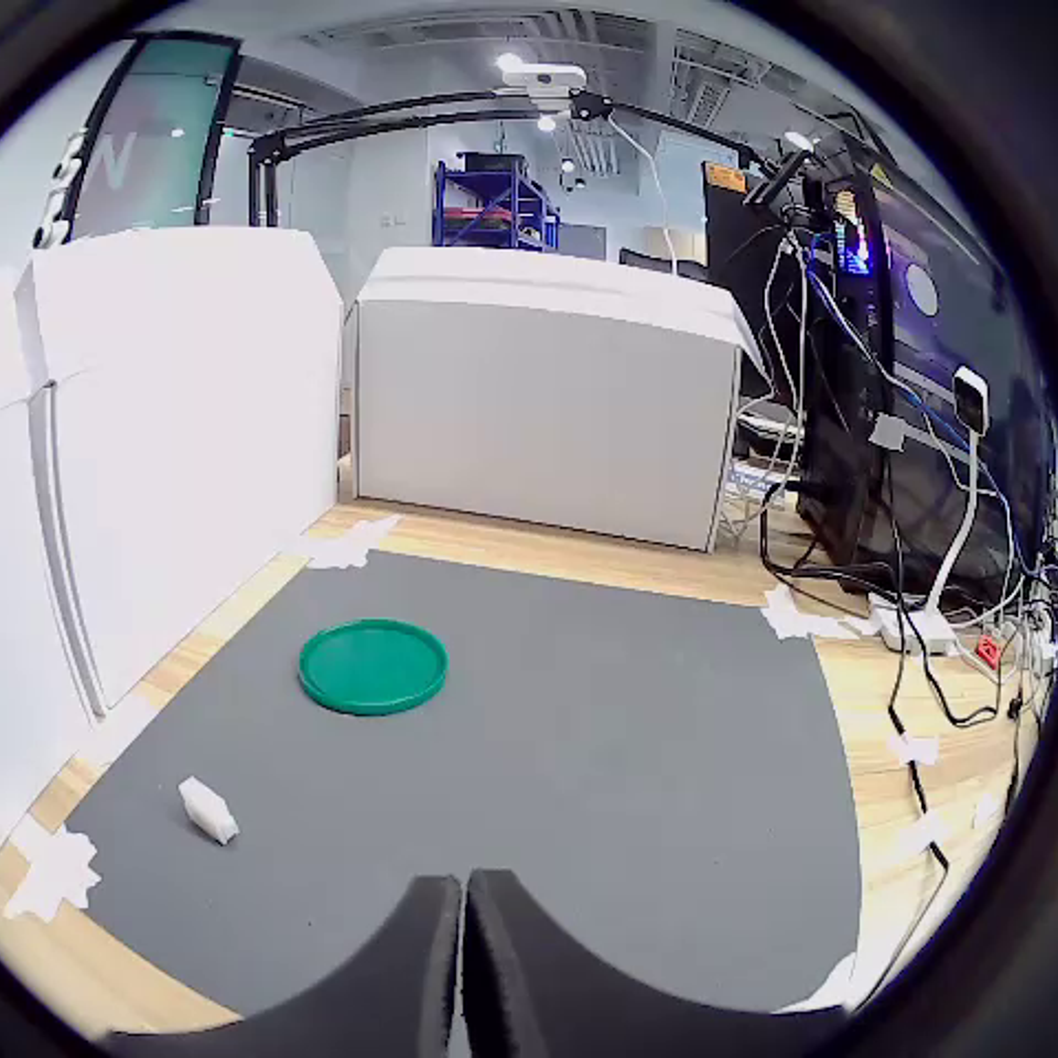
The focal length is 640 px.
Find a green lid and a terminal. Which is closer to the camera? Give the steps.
Green lid: pixel (371, 664), depth ≈ 35.8 cm
Terminal: pixel (208, 812), depth ≈ 22.2 cm
Depths: 22.2 < 35.8
Closer to the camera: terminal
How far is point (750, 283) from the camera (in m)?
0.54
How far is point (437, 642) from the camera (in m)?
0.37
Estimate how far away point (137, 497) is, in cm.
30.2
